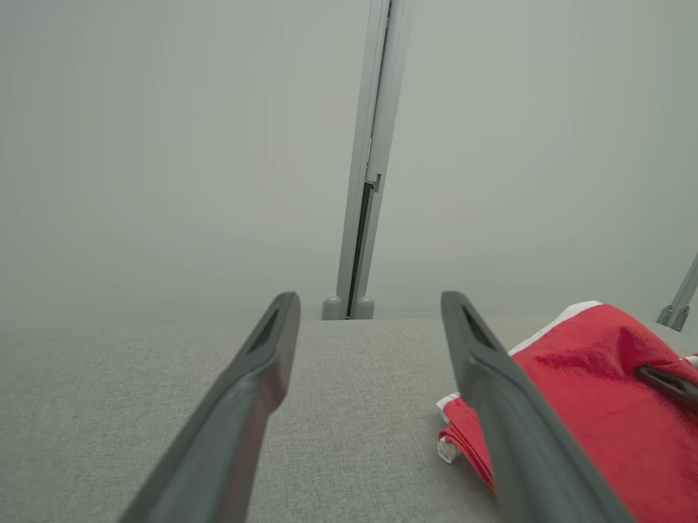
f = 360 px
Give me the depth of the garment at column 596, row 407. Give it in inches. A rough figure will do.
approx. 9 in

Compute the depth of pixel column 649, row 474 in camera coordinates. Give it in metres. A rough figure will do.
approx. 0.19 m

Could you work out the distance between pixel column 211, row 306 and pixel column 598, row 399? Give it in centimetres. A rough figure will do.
approx. 66 cm

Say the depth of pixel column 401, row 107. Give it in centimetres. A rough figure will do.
approx. 65 cm

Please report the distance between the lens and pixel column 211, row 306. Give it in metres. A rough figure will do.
approx. 0.72 m

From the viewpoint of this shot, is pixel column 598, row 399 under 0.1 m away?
no

